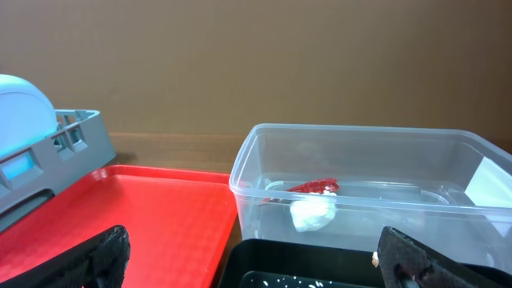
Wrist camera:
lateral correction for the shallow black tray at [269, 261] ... right
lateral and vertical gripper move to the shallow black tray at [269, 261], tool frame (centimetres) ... 1.7 to the right, then 16.6 down
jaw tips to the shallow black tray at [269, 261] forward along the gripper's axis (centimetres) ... 13.5
